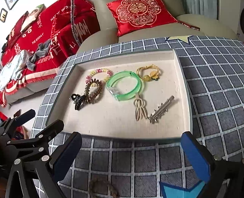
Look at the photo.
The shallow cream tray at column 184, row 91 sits 18.6 cm from the camera.
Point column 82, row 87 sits 30.2 cm from the camera.
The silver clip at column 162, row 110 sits 19.4 cm from the camera.
